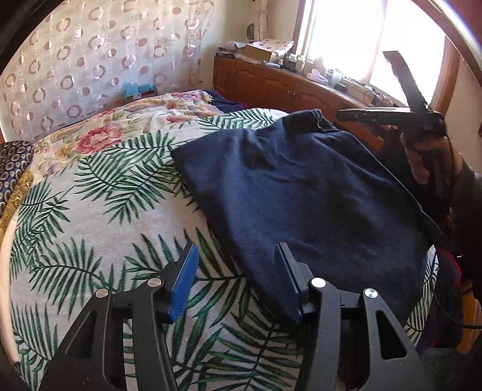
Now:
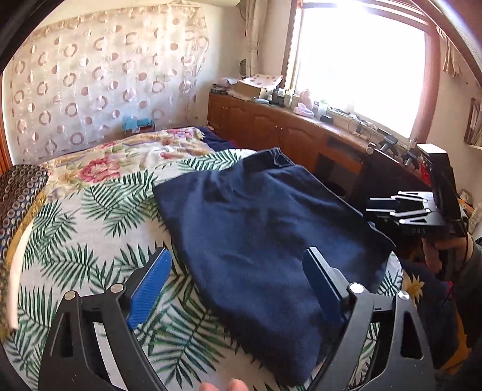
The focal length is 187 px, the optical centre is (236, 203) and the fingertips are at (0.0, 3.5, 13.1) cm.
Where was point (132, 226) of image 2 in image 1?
[146, 206]
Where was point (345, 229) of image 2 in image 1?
[399, 211]
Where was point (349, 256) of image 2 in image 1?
[406, 242]
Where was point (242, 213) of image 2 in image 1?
[295, 184]
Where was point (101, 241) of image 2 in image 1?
[104, 231]
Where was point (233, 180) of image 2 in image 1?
[276, 141]
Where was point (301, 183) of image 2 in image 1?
[353, 153]
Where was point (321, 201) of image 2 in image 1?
[376, 175]
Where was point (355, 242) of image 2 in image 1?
[409, 226]
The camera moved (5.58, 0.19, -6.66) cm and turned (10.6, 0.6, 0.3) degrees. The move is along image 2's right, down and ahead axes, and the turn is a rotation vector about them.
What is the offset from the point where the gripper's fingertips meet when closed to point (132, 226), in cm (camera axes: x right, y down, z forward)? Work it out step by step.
Match in image 1: (146, 206)
Lens distortion: too large to triangulate
Depth by eye ≈ 22.9 cm
Right of the camera ≈ -14.4 cm
Down from the camera ≈ 3.2 cm
Offset = (right, down, depth) − fingertips = (-14.4, 3.2, 22.9) − (0.0, 3.5, 13.1) = (-14.4, -0.3, 9.8) cm
Would closing now pinch that exact spot? no
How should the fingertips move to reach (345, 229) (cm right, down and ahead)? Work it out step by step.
Match in image 1: (399, 211)
Lens distortion: too large to triangulate
Depth by eye ≈ 23.9 cm
Right of the camera ≈ 16.1 cm
Down from the camera ≈ 3.8 cm
Offset = (right, down, depth) − fingertips = (16.1, 3.8, 23.9) − (0.0, 3.5, 13.1) = (16.1, 0.3, 10.8) cm
Would closing now pinch that exact spot? no
